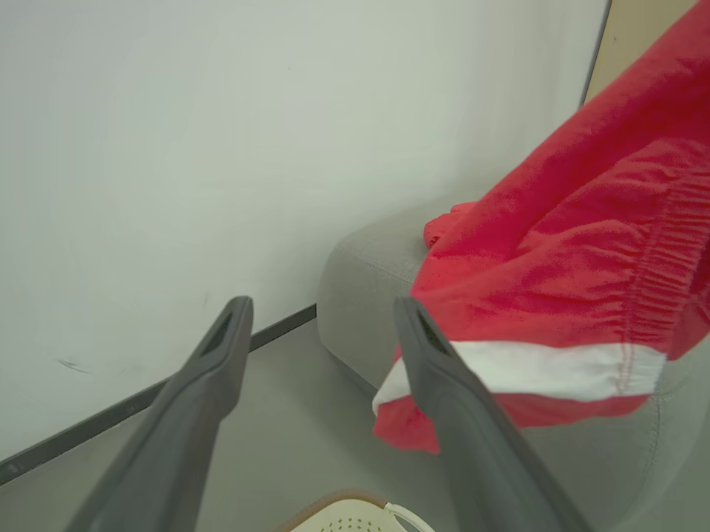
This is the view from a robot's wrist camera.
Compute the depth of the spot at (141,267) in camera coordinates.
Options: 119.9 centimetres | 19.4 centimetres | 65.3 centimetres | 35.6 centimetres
65.3 centimetres

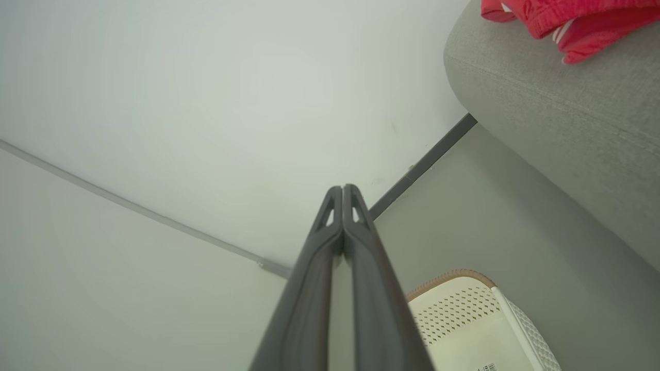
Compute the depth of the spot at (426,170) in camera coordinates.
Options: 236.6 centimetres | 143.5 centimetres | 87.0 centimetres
87.0 centimetres

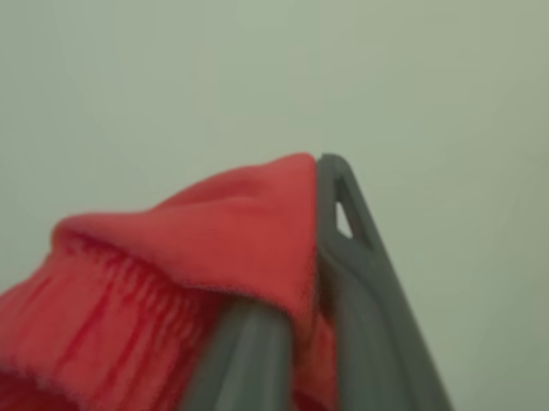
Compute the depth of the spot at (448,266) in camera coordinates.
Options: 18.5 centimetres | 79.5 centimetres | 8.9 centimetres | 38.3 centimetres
79.5 centimetres

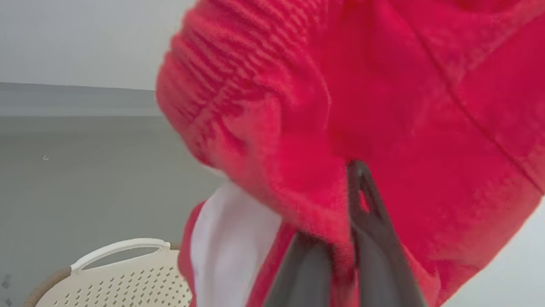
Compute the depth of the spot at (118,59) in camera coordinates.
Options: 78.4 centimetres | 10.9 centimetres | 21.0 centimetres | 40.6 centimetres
78.4 centimetres

